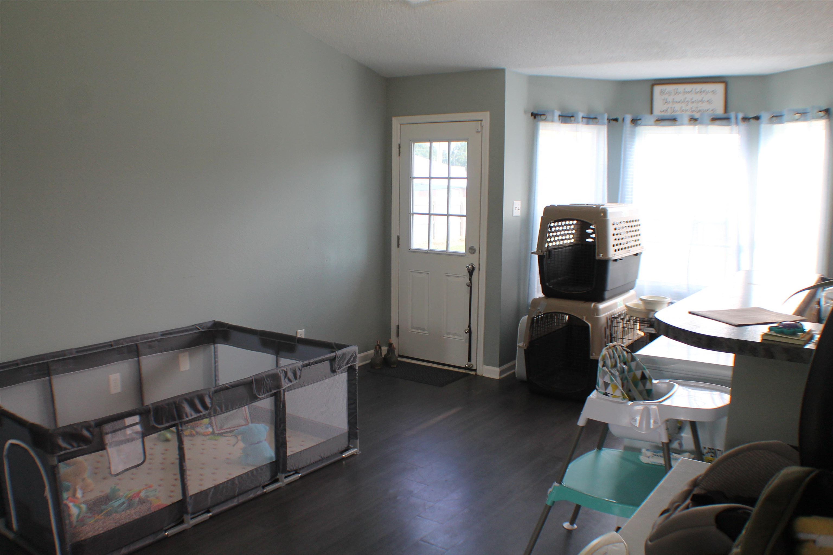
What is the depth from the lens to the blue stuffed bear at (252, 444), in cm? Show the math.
Edge pixels: (249, 423), (259, 465)
Actual size across the line of sight ≈ 19.9 cm
Size in pixels = √((259 - 249)² + (465 - 423)²) = 43 px
Focal length ≈ 560 px
Distance from the camera = focal length · actual size / size in pixels = 560 · 19.9 / 43 = 259.2 cm
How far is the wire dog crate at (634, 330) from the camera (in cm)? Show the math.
Edge pixels: (606, 334), (657, 335)
Actual size across the line of sight ≈ 34.5 cm
Size in pixels = √((657 - 606)² + (335 - 334)²) = 51 px
Distance from the camera = focal length · actual size / size in pixels = 560 · 34.5 / 51 = 378.8 cm
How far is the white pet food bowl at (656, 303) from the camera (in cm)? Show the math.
Edge pixels: (639, 298), (670, 300)
Actual size across the line of sight ≈ 21.3 cm
Size in pixels = √((670 - 639)² + (300 - 298)²) = 31 px
Distance from the camera = focal length · actual size / size in pixels = 560 · 21.3 / 31 = 384.8 cm
